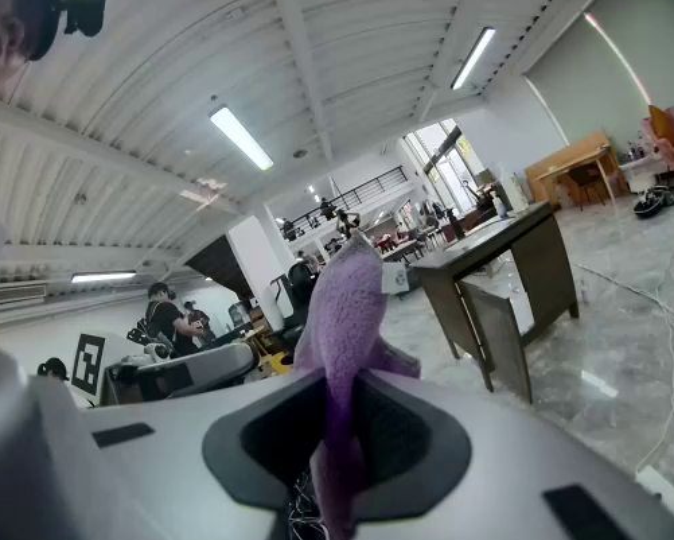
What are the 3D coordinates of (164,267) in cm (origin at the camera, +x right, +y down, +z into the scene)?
(-387.2, -5.6, 379.7)

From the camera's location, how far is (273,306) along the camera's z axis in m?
4.08

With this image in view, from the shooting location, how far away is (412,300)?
2.99 metres

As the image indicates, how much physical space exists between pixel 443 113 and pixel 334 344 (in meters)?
4.97

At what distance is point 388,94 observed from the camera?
8.164 ft

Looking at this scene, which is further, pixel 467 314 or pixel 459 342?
pixel 459 342

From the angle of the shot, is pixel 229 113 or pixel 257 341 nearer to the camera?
pixel 229 113

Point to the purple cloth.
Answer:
(345, 317)

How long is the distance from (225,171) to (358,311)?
3.28 metres

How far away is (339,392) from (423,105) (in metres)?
4.30

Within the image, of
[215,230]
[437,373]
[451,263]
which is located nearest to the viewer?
[451,263]

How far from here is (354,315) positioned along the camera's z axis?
0.10m

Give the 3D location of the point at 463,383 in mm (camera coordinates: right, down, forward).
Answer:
(764, 690, 1021)

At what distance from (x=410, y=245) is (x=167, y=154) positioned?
3602 millimetres

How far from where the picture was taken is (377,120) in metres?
3.09

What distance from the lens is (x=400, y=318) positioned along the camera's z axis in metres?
2.60

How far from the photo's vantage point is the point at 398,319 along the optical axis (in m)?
2.57

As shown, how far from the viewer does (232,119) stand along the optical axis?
1.46 metres
